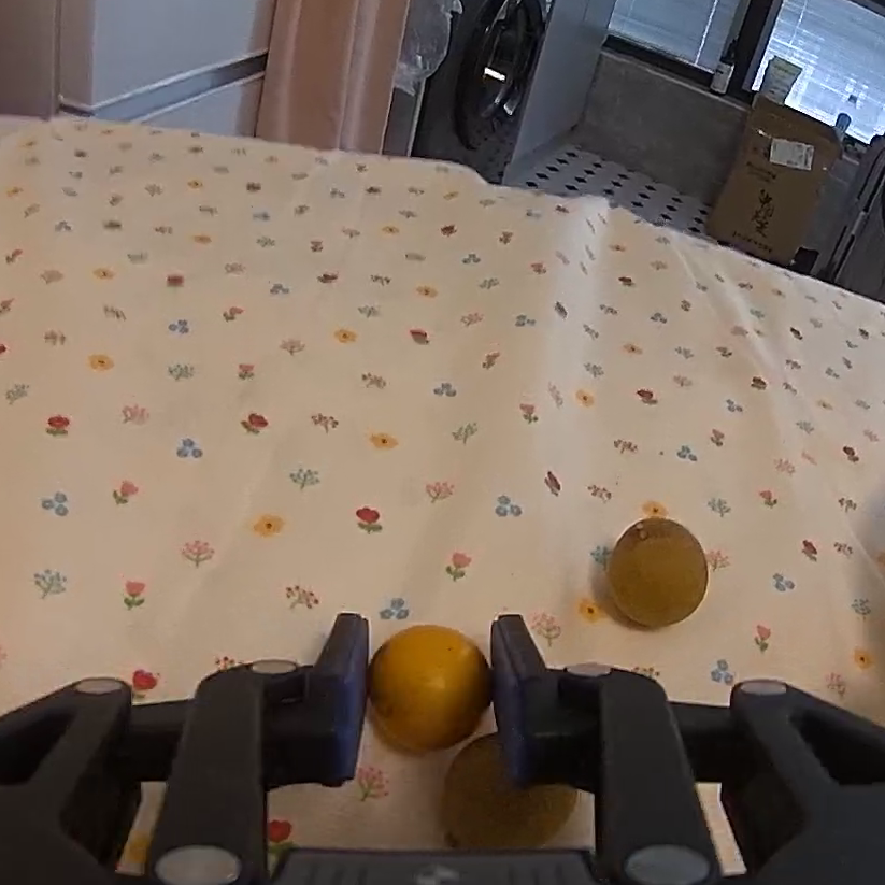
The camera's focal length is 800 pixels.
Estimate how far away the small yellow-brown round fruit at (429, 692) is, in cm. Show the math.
Real span ~ 2.3 cm
Endpoints: (429, 625), (429, 751)
Span in the image = 751 - 625 = 126 px
Distance from the camera = focal length * real span / span in the image = 800 * 2.3 / 126 = 14.6 cm
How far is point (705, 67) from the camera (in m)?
2.35
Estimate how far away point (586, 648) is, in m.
0.19
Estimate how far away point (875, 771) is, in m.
0.07
